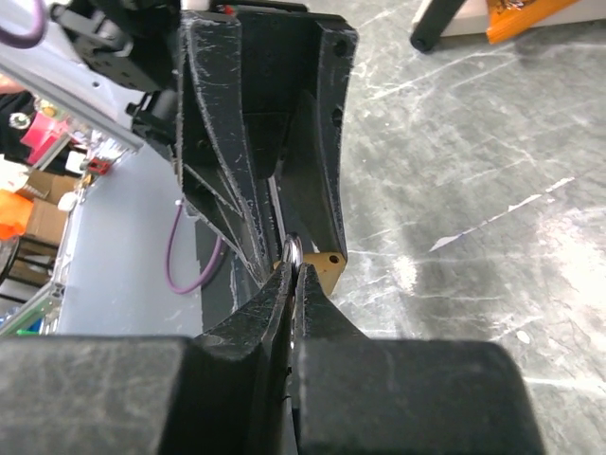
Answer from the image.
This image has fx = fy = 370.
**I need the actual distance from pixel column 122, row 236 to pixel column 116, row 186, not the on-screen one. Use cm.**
That's roughly 16.7 centimeters.

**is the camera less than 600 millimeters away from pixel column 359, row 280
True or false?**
true

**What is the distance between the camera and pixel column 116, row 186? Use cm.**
Its depth is about 75.8 centimeters.

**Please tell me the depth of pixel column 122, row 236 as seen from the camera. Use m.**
Maybe 0.643 meters.

